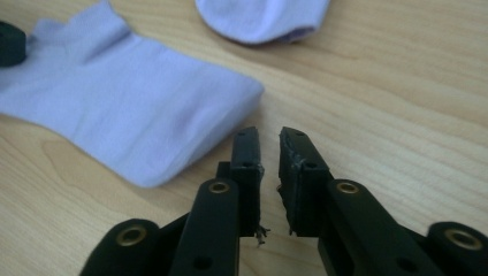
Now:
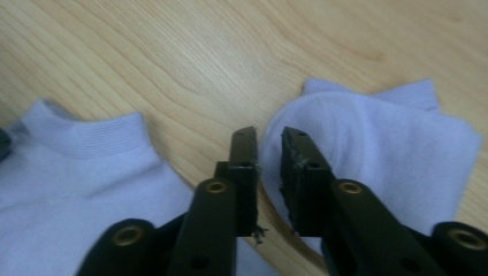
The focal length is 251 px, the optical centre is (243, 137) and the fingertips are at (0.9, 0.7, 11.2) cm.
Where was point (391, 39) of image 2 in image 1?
out of view
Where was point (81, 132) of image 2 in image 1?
[71, 24]
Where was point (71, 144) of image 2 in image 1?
[66, 35]
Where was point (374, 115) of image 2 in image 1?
out of view
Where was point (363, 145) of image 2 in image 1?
out of view
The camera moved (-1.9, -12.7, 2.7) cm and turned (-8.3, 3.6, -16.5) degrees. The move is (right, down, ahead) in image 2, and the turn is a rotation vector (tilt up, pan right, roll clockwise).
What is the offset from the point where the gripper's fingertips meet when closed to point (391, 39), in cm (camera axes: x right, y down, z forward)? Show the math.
In image 1: out of view, so can't triangulate
Depth ~ 15.8 cm
Right of the camera = (x - centre x) * depth / focal length = (391 - 243) * 15.8 / 251 = 9.3 cm
Down from the camera = (y - centre y) * depth / focal length = (39 - 137) * 15.8 / 251 = -6.2 cm
Offset = (right, down, depth) - fingertips = (9.3, -6.2, 15.8) - (0.9, 0.7, 11.2) = (8.4, -6.9, 4.6) cm
Is that point where the fingertips would close? no
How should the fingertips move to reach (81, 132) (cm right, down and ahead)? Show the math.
In image 1: (71, 24)
Lens distortion: small
Corrected for the turn = (71, 24) rotated by (8.3, -3.6, 16.5) degrees = (80, -85)
Disparity in y = -85 - 132 = -217 px
Pixels from centre = -85 - 137 = -222 px
Depth = (focal length * move down - pixels from centre * move ahead) / disparity = (251 * (-12.7) - (-222) * 2.7) / (-217) = (-3187.7 - (-599.4)) / (-217) = -2588.3 / (-217) = 11.9 cm
Right of the camera = (x - centre x) * depth / focal length = (81 - 243) * 11.9 / 251 = -7.7 cm
Down from the camera = (y - centre y) * depth / focal length = (132 - 137) * 11.9 / 251 = -0.2 cm
Offset = (right, down, depth) - fingertips = (-7.7, -0.2, 11.9) - (0.9, 0.7, 11.2) = (-8.6, -0.9, 0.7) cm
Is that point where the fingertips would close? no
